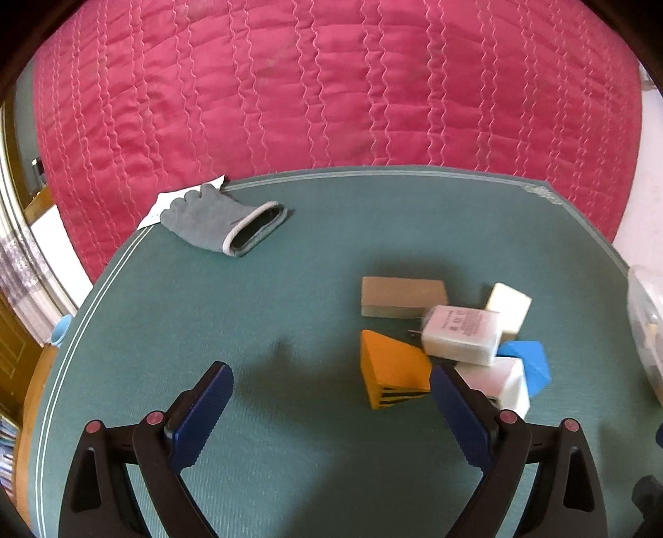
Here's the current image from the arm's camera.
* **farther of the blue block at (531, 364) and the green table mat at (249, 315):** green table mat
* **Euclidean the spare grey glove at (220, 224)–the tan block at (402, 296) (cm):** 20.3
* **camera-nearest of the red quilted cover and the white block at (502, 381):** white block
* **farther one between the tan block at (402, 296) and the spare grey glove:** spare grey glove
